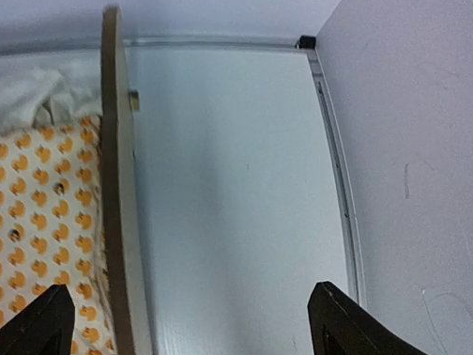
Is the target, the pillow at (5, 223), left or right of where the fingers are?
left
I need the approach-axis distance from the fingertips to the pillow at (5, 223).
approximately 139 mm
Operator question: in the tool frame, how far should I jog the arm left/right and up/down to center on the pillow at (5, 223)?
left: 172 mm; down: 96 mm
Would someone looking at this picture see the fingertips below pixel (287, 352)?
no
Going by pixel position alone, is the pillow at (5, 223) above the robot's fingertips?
yes
